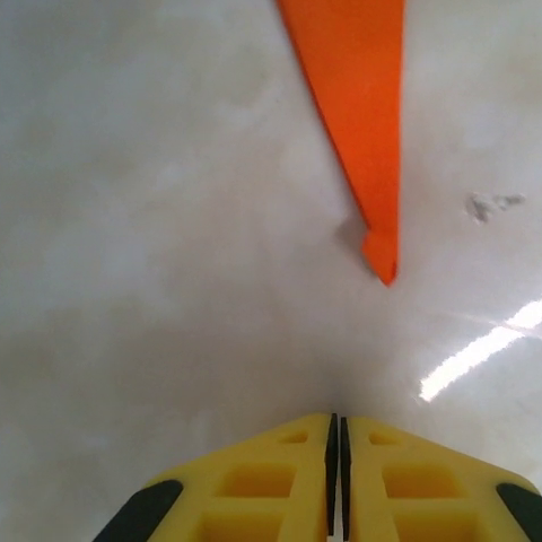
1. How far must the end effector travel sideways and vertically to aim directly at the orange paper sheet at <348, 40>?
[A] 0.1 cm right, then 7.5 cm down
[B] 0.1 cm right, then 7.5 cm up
[B]
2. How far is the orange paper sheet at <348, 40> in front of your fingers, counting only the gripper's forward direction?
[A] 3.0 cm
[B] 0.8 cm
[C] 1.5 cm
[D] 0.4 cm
[A]
